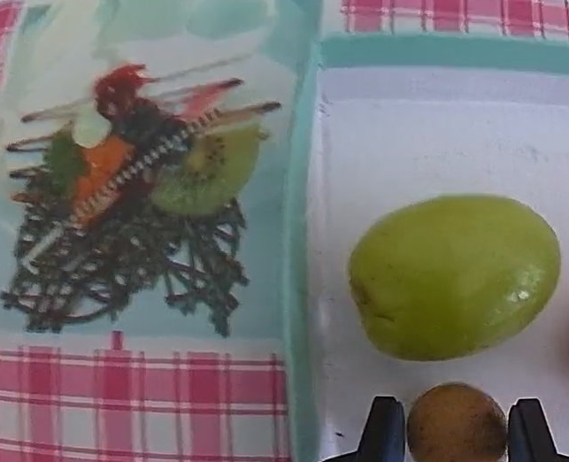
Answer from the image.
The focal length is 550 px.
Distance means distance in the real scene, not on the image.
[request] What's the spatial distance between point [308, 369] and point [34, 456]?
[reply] About 3.6in
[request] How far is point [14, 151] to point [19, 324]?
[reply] About 2.2in
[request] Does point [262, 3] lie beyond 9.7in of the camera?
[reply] Nope
